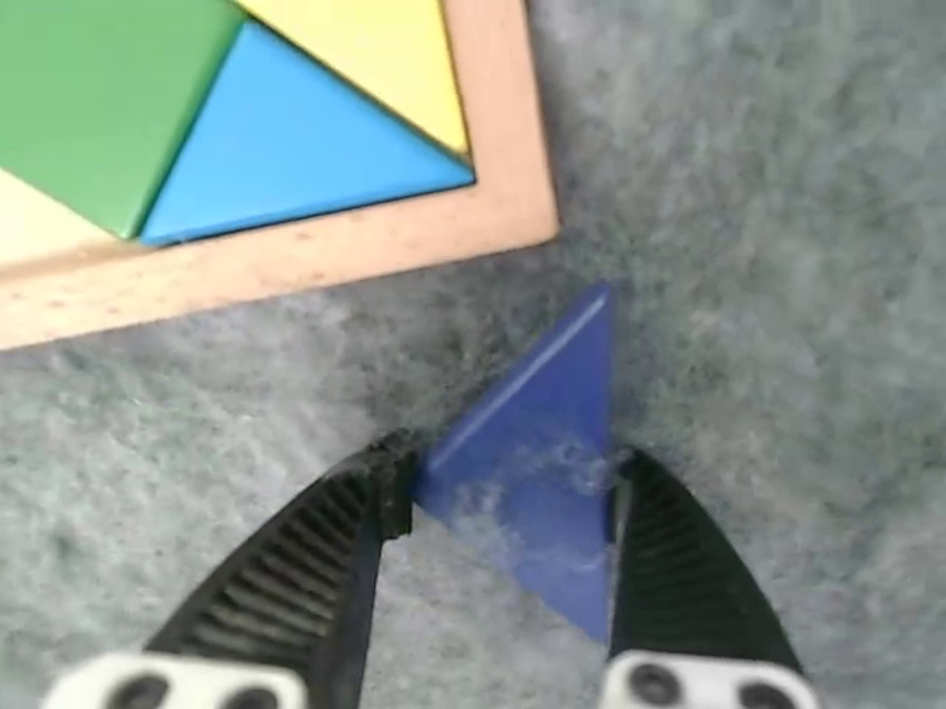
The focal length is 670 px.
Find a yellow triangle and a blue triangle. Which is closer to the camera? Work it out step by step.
Yellow triangle: at (389, 45), depth ≈ 8.7 cm
Blue triangle: at (518, 479), depth ≈ 11.3 cm
Depths: 8.7 < 11.3
Answer: yellow triangle
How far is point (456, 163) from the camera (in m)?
0.09
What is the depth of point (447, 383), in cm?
11.7
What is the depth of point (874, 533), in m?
0.12
